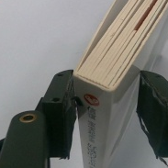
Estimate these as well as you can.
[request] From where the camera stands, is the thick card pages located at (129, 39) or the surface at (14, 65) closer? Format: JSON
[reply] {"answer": "thick card pages located at (129, 39)"}
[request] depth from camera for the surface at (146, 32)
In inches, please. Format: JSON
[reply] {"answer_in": 4.0}
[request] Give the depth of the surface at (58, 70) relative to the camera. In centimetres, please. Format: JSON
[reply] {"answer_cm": 24.7}
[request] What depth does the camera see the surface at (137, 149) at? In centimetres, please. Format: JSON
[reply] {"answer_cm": 18.3}
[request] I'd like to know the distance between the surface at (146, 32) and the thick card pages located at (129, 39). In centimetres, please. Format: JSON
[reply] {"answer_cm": 1.0}
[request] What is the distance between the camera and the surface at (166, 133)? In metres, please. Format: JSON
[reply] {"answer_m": 0.079}
